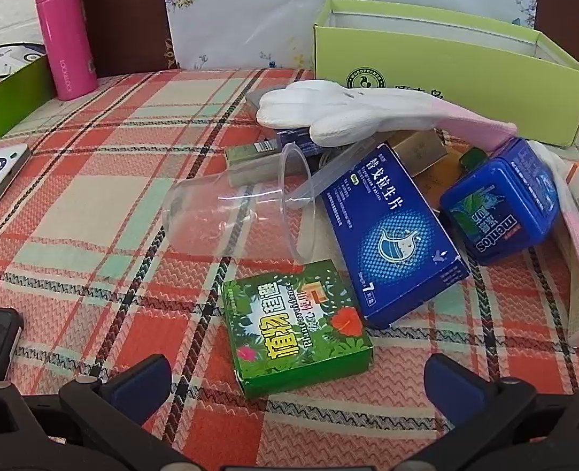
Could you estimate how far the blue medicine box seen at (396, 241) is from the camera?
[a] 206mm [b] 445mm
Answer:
a
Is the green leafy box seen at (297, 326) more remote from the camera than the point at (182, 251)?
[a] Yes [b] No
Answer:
b
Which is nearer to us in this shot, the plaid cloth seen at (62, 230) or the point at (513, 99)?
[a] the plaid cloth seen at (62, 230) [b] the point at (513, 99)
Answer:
a
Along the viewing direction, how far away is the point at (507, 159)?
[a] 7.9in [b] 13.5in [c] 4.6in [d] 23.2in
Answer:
a
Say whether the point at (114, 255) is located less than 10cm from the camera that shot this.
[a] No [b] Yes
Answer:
a
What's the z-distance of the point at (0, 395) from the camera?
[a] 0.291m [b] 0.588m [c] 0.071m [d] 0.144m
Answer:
c
